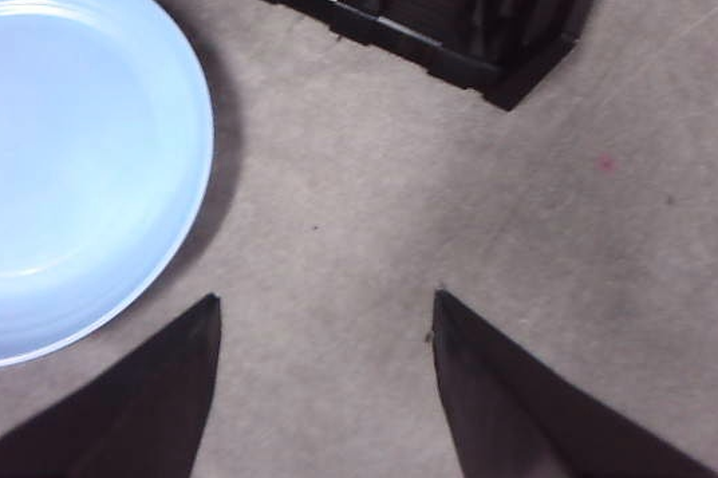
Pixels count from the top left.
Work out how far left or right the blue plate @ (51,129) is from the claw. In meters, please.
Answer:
Left 0.137 m
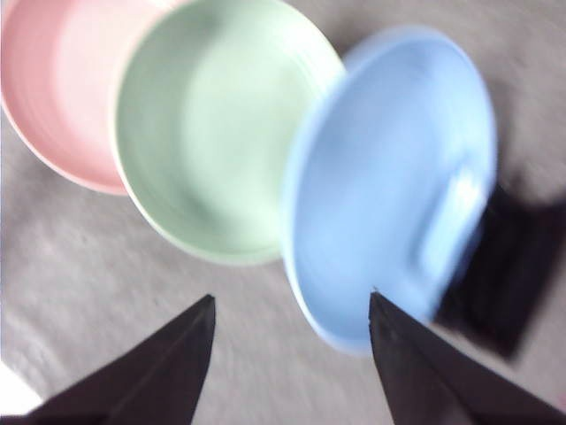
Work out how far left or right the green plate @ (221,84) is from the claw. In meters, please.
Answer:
Left 0.052 m
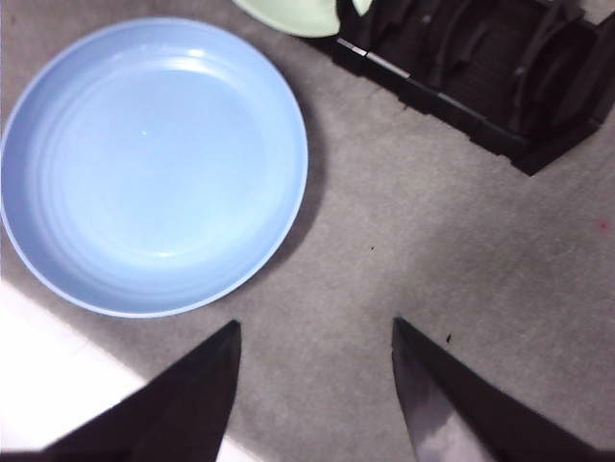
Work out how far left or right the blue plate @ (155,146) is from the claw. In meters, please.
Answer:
Left 0.112 m
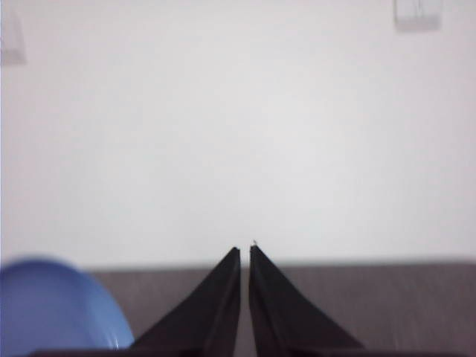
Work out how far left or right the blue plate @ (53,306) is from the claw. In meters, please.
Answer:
Left 0.194 m
